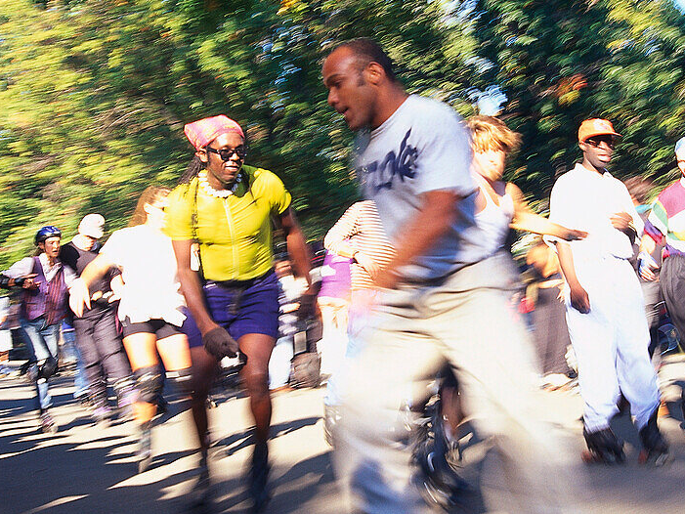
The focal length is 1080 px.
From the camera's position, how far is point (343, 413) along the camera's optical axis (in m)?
3.64

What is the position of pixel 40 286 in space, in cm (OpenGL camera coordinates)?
(-302, -30, -1099)

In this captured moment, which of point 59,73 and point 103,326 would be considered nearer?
point 103,326

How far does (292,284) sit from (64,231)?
8561mm

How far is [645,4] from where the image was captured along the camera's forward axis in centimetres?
2161

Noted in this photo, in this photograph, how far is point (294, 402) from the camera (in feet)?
39.1

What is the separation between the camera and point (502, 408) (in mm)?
3496

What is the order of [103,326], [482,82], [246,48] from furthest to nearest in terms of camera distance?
[482,82], [246,48], [103,326]

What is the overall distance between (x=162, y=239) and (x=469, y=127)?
9.19 ft

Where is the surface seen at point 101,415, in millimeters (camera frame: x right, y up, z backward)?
(-2380, -1568, -10794)

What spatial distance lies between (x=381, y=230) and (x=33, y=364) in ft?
25.3

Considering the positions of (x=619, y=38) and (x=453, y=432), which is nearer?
(x=453, y=432)

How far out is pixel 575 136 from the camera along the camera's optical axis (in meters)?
19.6

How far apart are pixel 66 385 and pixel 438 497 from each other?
13.6 m

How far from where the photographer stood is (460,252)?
145 inches

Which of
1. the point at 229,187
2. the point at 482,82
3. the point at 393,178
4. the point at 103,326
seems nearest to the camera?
the point at 393,178

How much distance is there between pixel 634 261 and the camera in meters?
6.73

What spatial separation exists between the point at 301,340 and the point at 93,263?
20.9 ft

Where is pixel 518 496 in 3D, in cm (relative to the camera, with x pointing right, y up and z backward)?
(56, -76, -343)

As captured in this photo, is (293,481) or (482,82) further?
(482,82)

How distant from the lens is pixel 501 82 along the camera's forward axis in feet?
64.6

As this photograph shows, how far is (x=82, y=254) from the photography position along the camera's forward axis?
10.4 meters

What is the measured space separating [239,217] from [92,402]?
677 cm
